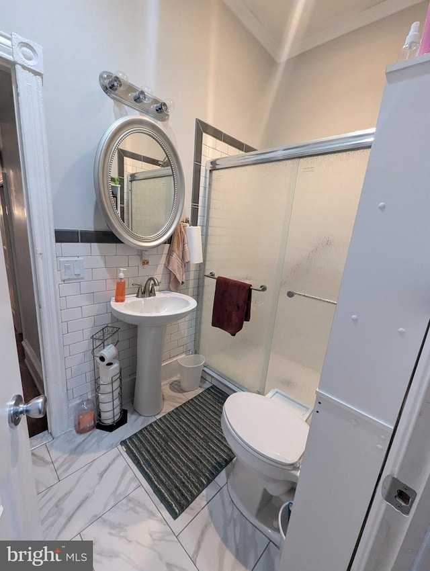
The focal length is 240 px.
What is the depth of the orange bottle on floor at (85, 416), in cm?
152.0
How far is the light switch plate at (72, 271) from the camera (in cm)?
133.6
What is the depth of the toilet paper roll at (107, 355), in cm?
143.4
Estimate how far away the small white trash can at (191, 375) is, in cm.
198.2
